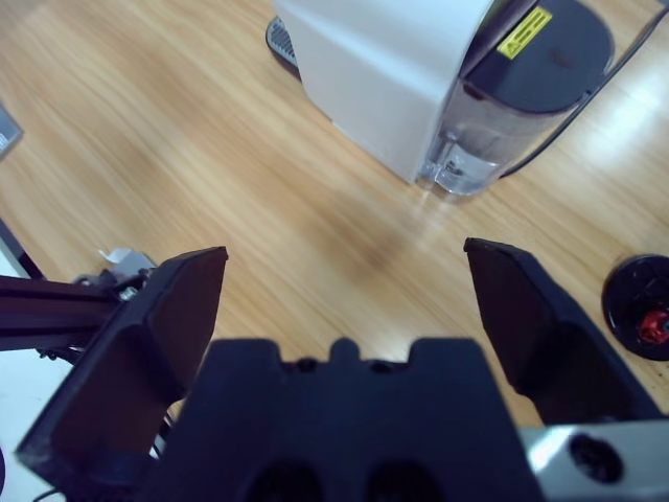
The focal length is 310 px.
Which of the point at (289, 234) and the point at (493, 116) is the camera farther from? Reply in plain English.
The more distant is the point at (289, 234).
Depth reading at the point at (571, 393)? Reply in plain English.
Close to 7.5 cm.
What's the distance to the point at (551, 390) from the camera position? Reply in plain English.
About 8.2 cm.
Between the point at (28, 297) and the point at (336, 170), what's closest to the camera? Reply in plain English.
The point at (28, 297) is closest.
